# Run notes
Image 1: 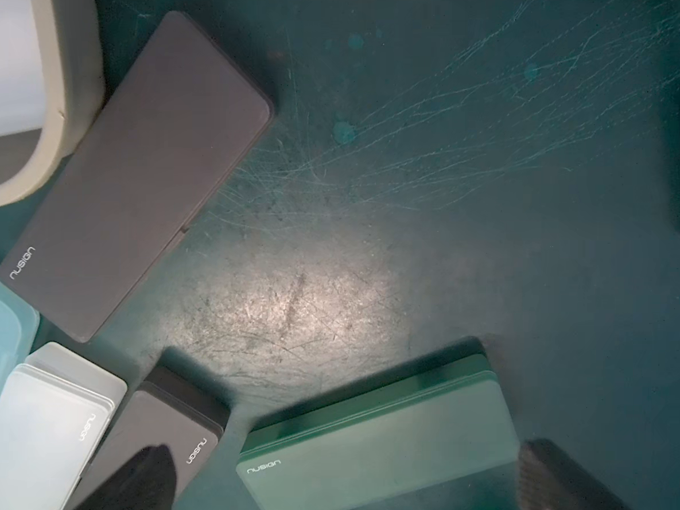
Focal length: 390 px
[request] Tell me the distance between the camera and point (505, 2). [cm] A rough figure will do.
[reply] Around 21 cm
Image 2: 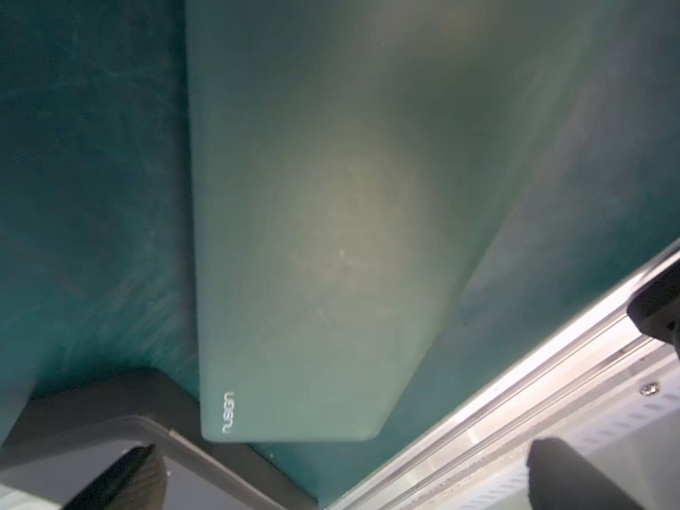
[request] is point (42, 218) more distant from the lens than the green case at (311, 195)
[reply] Yep
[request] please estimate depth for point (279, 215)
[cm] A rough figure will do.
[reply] Around 9 cm
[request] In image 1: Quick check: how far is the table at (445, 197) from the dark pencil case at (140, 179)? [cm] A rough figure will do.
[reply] Around 18 cm
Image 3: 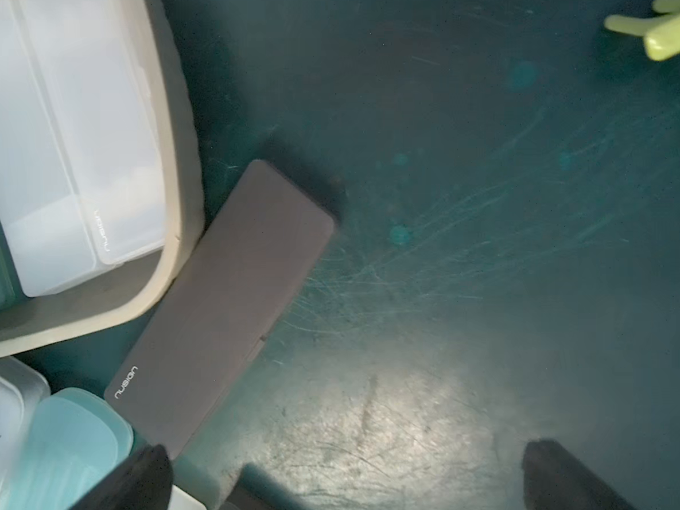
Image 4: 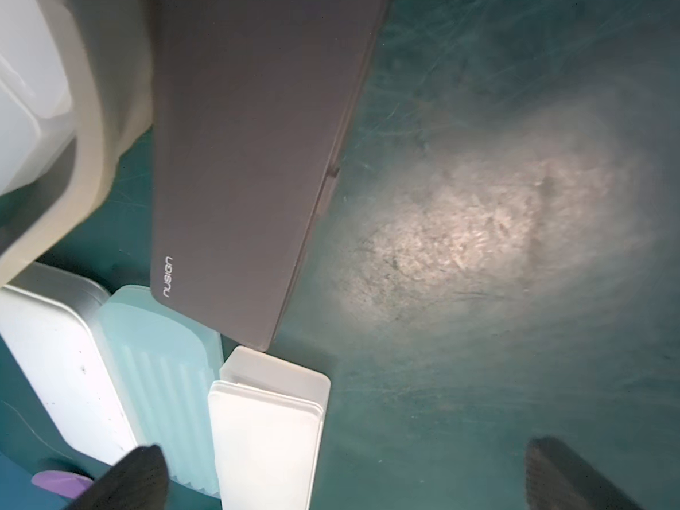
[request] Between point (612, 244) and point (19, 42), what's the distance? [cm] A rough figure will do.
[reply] Around 23 cm
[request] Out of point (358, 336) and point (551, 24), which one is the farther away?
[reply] Point (358, 336)
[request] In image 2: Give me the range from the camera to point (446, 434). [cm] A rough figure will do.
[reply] Around 22 cm
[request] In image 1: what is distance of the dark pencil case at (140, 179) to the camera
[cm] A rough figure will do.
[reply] Around 22 cm
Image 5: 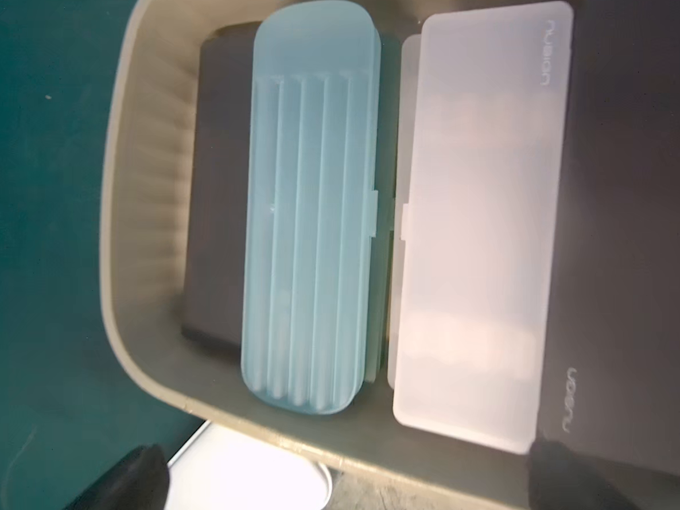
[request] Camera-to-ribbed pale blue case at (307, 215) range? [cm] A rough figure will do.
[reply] Around 23 cm
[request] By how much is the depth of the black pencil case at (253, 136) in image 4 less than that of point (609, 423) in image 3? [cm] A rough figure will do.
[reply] 11 cm
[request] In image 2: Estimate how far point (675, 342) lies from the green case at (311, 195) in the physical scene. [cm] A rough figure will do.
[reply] Around 16 cm
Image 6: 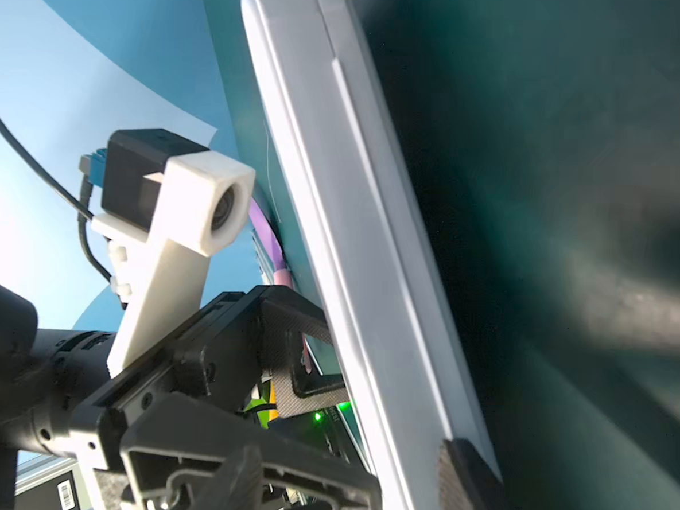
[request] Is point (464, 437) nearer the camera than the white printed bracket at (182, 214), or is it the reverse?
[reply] Point (464, 437)
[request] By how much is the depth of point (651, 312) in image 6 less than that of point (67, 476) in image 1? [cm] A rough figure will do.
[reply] 22 cm
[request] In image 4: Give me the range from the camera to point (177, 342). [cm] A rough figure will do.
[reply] Around 22 cm
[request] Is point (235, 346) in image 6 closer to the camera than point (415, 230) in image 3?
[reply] Yep
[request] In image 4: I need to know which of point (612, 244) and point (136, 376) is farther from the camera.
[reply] Point (136, 376)
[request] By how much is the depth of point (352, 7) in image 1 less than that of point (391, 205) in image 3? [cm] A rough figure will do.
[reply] 5 cm
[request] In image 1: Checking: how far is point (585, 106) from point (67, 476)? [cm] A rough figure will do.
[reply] Around 42 cm
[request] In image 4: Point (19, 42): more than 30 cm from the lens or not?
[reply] Nope
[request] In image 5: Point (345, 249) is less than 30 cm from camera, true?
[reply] Yep
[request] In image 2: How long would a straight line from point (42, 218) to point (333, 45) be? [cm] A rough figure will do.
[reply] Around 10 cm
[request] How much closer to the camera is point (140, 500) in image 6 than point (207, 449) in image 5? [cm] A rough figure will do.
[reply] 12 cm
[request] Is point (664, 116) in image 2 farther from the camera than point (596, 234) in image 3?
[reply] Nope
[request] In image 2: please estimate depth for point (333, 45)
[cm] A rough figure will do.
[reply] Around 7 cm
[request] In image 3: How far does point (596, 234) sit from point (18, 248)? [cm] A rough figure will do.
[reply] Around 39 cm
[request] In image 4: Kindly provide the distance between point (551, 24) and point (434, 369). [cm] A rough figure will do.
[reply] Around 15 cm
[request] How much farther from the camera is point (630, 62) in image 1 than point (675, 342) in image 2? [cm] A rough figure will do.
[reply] 6 cm
